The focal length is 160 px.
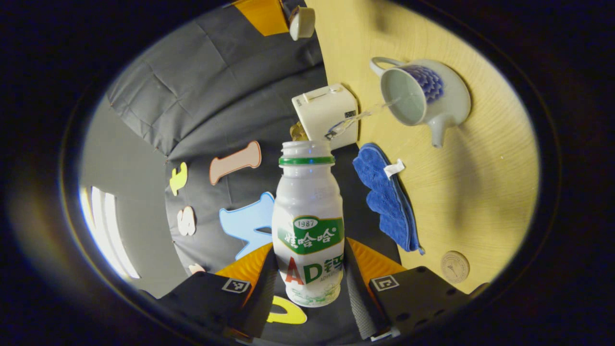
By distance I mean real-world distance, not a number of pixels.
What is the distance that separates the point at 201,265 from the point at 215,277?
957 millimetres

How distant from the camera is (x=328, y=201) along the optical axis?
0.10 meters

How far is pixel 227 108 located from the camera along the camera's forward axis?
2.266 ft

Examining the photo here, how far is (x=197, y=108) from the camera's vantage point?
0.59 m

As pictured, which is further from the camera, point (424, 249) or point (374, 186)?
point (374, 186)

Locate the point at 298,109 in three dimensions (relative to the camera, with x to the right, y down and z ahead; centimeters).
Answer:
(-2.8, -20.7, 38.9)

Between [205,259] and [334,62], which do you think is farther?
[205,259]

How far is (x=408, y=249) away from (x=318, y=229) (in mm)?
398

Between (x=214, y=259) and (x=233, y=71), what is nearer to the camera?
(x=233, y=71)

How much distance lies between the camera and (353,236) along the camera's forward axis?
0.51 metres

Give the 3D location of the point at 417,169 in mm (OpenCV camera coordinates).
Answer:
(220, -14, 254)

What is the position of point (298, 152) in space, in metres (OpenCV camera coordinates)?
(-0.007, -0.017, 0.099)

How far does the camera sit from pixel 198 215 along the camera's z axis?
0.66 metres

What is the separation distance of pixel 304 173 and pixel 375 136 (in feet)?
1.22

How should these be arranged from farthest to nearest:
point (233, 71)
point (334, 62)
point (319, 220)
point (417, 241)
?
1. point (233, 71)
2. point (334, 62)
3. point (417, 241)
4. point (319, 220)

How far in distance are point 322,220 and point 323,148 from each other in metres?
0.05

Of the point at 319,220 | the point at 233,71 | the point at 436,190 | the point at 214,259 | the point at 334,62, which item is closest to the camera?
the point at 319,220

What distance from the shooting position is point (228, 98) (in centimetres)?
62.6

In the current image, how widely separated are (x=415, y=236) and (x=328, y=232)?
36.9cm

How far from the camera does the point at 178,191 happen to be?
2.463ft

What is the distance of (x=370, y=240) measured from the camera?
492 mm

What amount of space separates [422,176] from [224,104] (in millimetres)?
909

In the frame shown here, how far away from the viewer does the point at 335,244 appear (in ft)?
0.33
